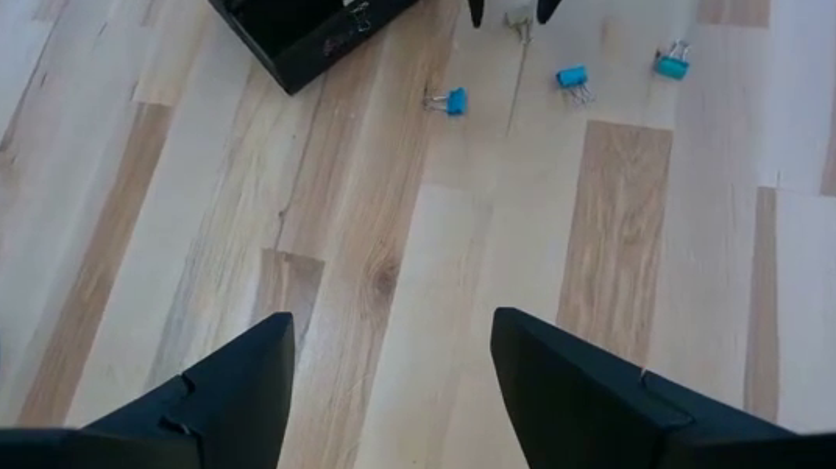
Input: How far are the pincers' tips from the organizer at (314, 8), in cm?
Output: About 29 cm.
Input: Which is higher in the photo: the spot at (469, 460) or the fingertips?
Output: The fingertips.
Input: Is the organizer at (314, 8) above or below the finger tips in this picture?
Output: Above.
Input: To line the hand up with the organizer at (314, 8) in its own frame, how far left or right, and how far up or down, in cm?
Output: Left by 3 cm / up by 9 cm.
